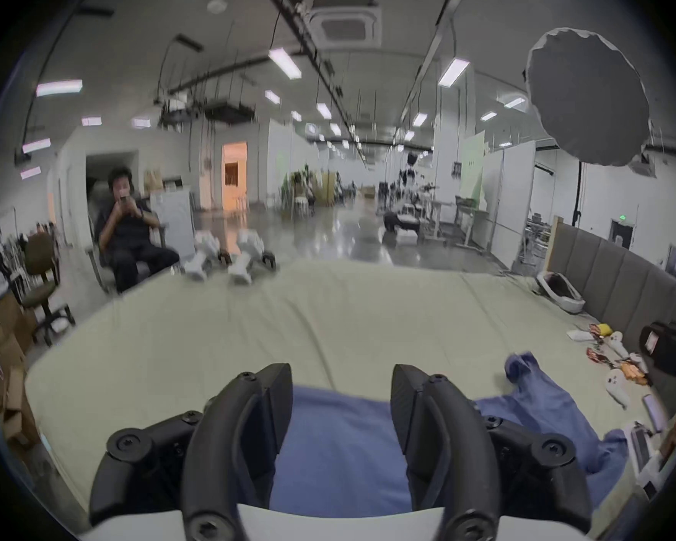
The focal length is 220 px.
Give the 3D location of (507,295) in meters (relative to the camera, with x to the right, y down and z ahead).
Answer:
(0.709, 0.101, 0.729)

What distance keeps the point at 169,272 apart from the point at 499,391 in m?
1.24

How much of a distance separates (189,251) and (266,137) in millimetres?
5460

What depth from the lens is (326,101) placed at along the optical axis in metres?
5.86

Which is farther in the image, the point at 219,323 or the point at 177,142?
the point at 177,142

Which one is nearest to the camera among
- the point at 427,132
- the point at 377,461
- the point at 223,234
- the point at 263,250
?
the point at 377,461

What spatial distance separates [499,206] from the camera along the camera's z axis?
2.72m

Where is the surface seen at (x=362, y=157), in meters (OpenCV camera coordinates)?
(0.790, -3.657, 6.425)

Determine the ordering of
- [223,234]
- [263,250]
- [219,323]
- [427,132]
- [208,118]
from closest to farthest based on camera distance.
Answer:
1. [219,323]
2. [263,250]
3. [223,234]
4. [208,118]
5. [427,132]

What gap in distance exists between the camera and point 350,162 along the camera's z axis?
6527 mm

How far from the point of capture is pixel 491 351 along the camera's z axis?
438mm

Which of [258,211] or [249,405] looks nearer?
[249,405]

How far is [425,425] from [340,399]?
32.8 centimetres

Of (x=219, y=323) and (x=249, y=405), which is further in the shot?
(x=219, y=323)

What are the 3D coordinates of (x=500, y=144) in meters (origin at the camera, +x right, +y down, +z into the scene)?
(5.054, -4.012, 4.800)

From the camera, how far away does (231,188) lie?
21.140 ft

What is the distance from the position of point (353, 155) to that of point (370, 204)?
191.4 cm

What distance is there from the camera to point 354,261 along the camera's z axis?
3.366ft

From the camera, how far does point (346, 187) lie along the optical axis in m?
6.77

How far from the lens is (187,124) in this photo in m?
4.94

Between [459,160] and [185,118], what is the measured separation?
823.9 centimetres

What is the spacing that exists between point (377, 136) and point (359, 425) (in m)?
7.88

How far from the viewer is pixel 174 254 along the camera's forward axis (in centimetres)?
107.0
